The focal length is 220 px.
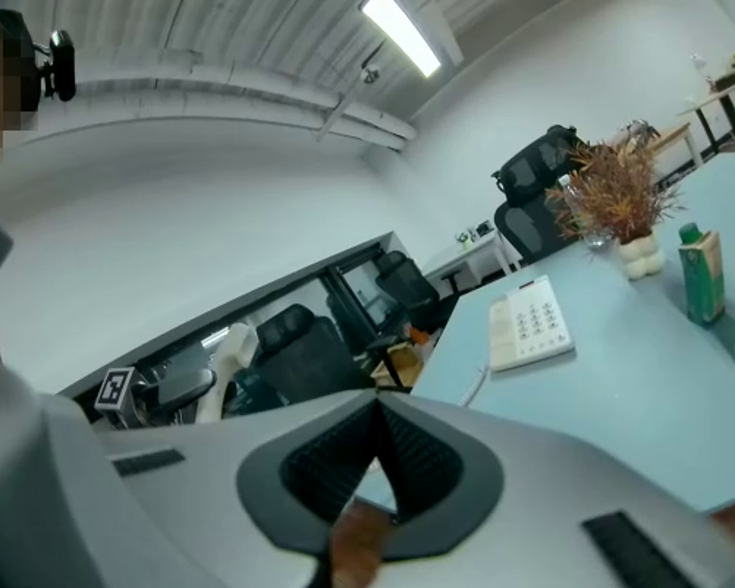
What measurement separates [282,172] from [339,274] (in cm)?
111.9

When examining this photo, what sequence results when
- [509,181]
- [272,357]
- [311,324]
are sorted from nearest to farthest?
[509,181] → [272,357] → [311,324]

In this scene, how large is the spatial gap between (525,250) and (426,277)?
1.397 meters

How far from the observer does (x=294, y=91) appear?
1125mm

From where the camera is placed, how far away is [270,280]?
1443 millimetres

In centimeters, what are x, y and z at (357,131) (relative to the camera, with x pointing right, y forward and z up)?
(-12.8, 196.4, 169.1)

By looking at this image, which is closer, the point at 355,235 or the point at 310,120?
the point at 310,120

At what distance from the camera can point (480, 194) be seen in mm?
2314

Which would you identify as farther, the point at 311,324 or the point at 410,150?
the point at 410,150

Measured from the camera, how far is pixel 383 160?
284.5 centimetres

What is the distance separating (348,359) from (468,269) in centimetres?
228.6

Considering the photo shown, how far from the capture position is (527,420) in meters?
0.247

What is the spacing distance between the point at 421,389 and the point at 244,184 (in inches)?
74.02

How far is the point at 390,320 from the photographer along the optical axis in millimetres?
2389

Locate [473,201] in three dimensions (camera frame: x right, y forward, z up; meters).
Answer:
(1.292, 2.396, 1.127)

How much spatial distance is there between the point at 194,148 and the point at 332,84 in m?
1.500

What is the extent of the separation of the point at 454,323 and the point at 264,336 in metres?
0.964

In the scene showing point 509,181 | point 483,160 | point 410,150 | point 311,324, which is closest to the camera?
point 509,181

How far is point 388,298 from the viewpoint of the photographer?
8.449 ft

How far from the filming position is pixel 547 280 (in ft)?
1.296

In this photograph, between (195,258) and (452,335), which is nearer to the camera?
(452,335)

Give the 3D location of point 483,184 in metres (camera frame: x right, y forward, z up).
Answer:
(1.379, 2.248, 1.306)

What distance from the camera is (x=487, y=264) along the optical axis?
8.794 ft
